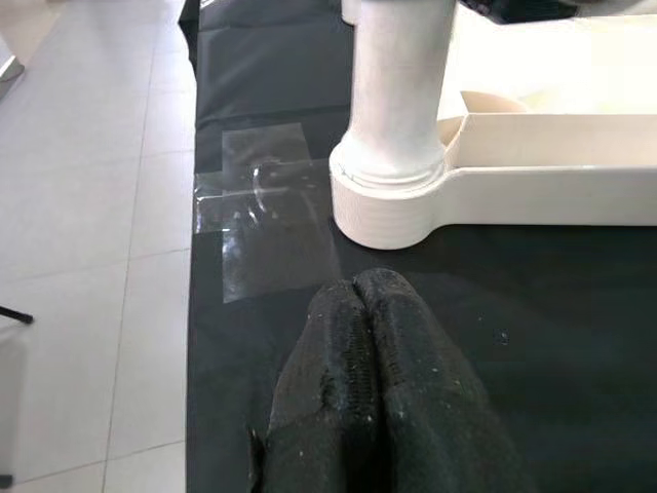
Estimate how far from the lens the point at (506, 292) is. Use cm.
24.0cm
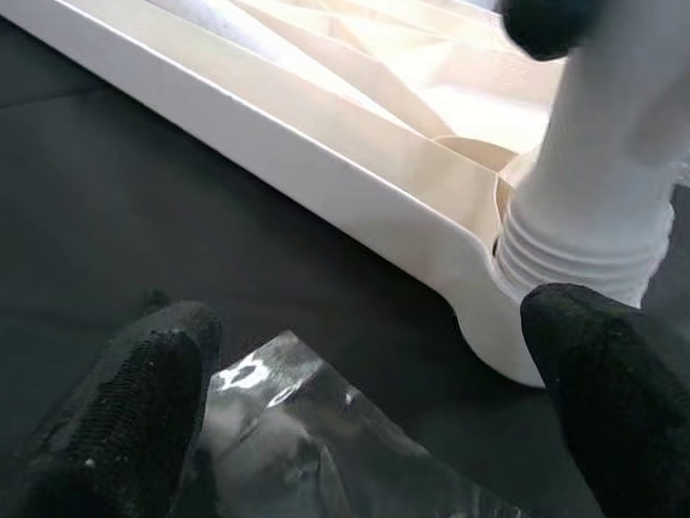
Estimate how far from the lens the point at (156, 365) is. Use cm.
7.2cm
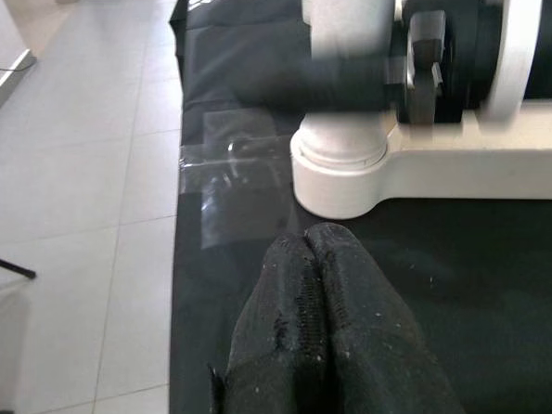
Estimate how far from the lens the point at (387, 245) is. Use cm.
25.2cm
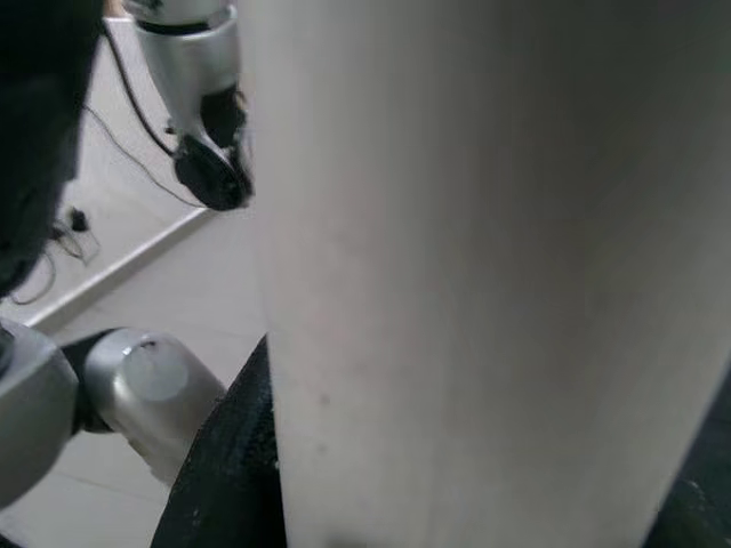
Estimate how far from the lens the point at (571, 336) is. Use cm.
4.9cm
